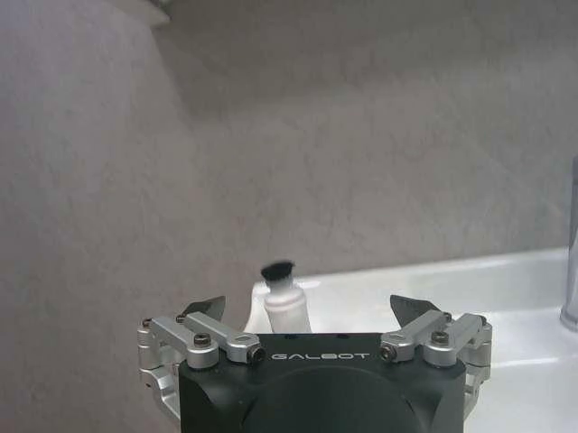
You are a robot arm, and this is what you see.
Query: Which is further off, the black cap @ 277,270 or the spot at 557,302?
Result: The spot at 557,302, it's more distant.
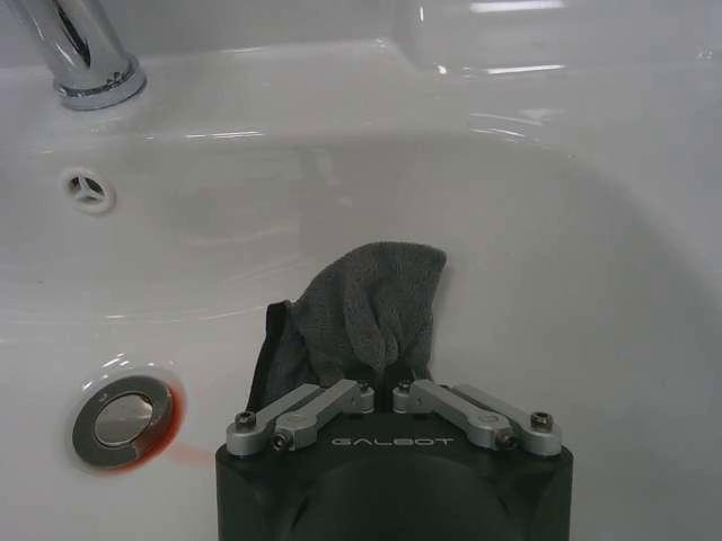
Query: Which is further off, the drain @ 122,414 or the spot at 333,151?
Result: The drain @ 122,414, it's more distant.
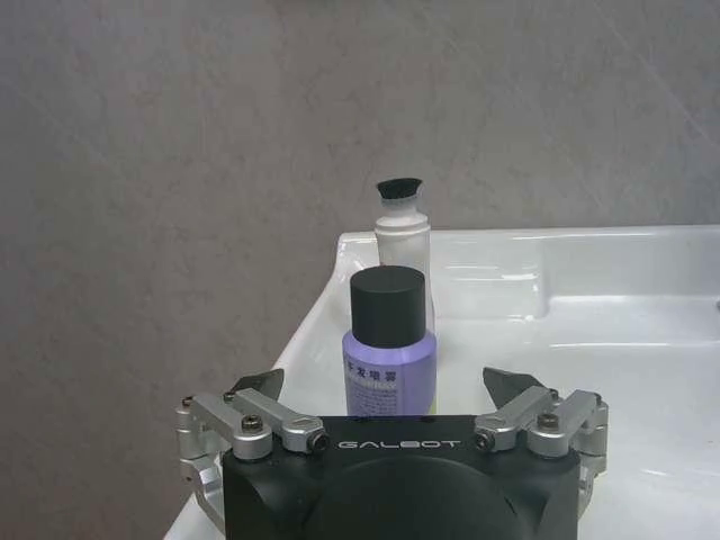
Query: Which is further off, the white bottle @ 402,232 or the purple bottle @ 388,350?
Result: The white bottle, it's more distant.
